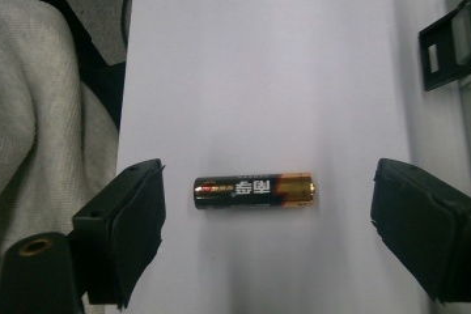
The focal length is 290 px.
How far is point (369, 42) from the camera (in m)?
0.14
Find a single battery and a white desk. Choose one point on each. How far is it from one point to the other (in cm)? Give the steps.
Single battery: pixel (253, 191), depth ≈ 11.6 cm
White desk: pixel (262, 79), depth ≈ 13.9 cm
Difference across the image ≈ 5.2 cm
Depth difference = 13.9 - 11.6 = 2.3 cm
Distance = √(difference across the image² + depth difference²) = √(5.2² + 2.3²) = 5.7 cm
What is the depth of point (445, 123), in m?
0.13
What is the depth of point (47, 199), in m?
0.15
